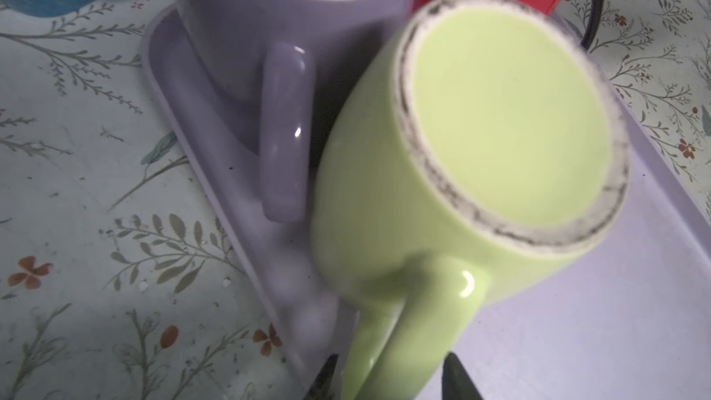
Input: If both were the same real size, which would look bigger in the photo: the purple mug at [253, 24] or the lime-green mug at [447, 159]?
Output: The lime-green mug.
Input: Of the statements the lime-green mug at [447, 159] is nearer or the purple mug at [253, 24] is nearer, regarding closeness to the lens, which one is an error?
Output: The purple mug is nearer.
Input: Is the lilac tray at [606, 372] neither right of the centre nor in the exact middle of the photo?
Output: No.
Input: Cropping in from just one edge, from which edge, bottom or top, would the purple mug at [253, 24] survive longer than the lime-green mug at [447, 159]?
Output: Bottom.
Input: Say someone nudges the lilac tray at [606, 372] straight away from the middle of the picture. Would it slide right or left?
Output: Right.
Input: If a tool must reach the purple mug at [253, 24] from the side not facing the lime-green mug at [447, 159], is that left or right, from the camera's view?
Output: Left.
